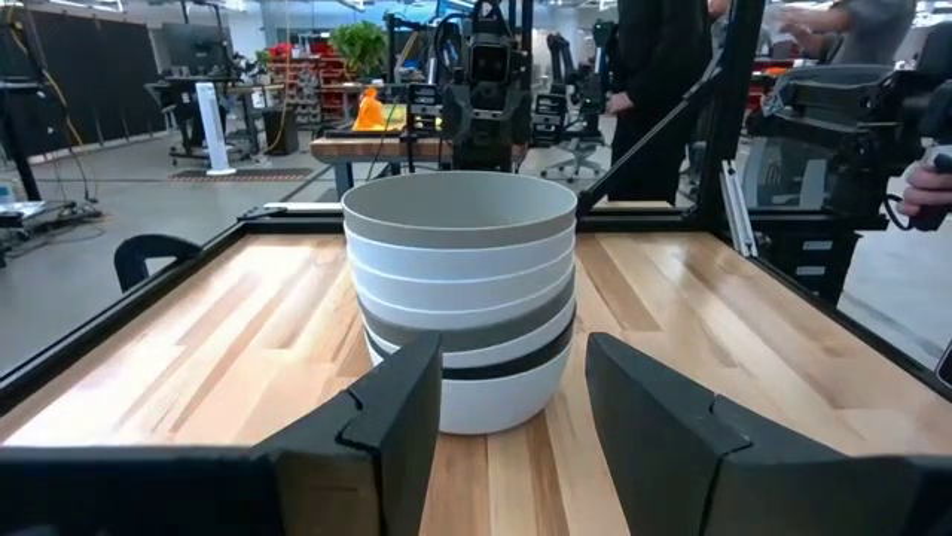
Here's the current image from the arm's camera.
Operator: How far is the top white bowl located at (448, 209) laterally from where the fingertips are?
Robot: left 36 millimeters
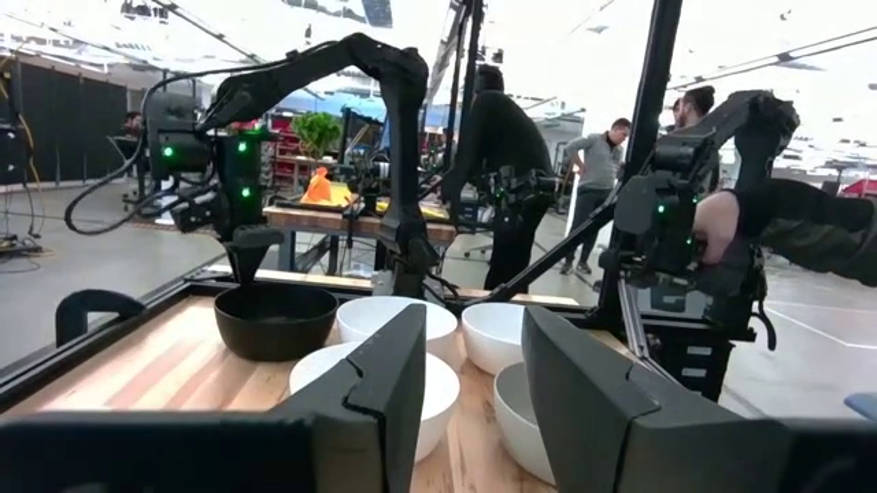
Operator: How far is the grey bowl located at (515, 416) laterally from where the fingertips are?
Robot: right 54 millimeters
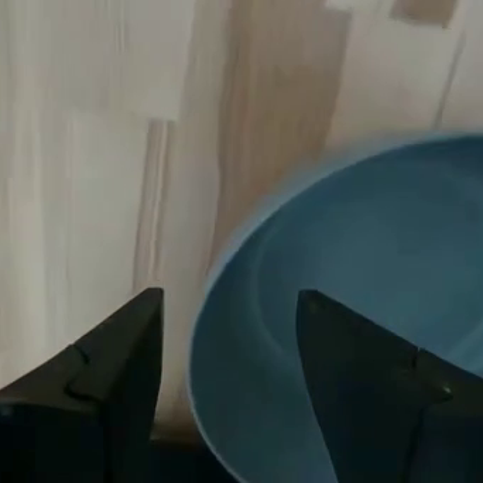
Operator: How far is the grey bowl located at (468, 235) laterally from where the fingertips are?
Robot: right 103 millimeters
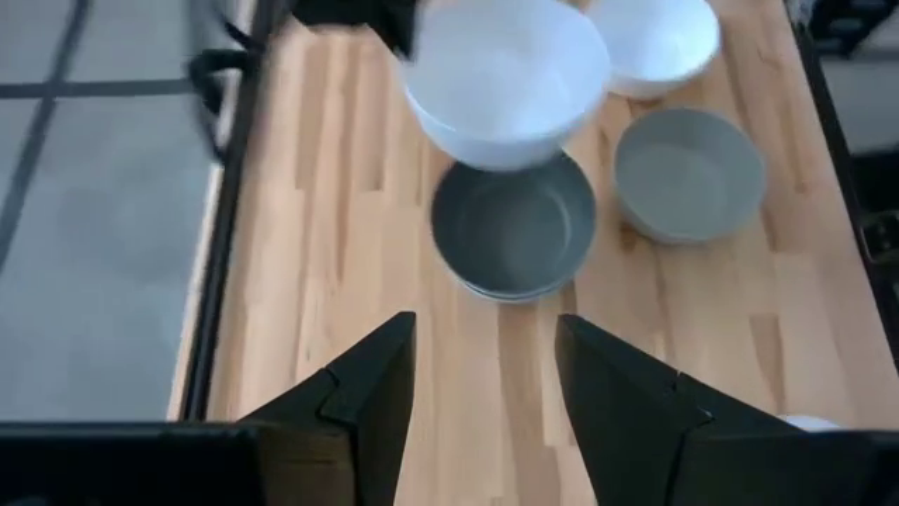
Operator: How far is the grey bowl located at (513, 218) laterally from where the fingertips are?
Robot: right 55 millimeters
